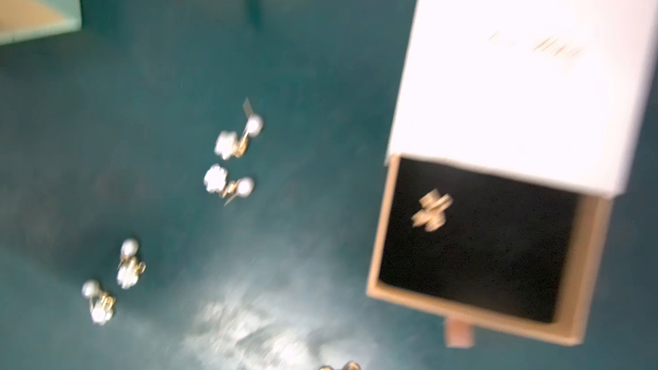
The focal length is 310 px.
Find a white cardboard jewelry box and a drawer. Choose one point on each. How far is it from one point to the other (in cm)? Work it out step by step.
White cardboard jewelry box: at (535, 38), depth ≈ 12.8 cm
Drawer: at (502, 270), depth ≈ 14.6 cm
Gap in the image plane ≈ 9.3 cm
Depth gap = 14.6 − 12.8 = 1.8 cm
Straight-line distance = √(gap in the image plane² + depth gap²) = √(9.3² + 1.8²) = 9.5 cm
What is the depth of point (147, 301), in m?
0.19
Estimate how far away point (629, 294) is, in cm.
15.8
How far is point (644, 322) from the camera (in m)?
0.16
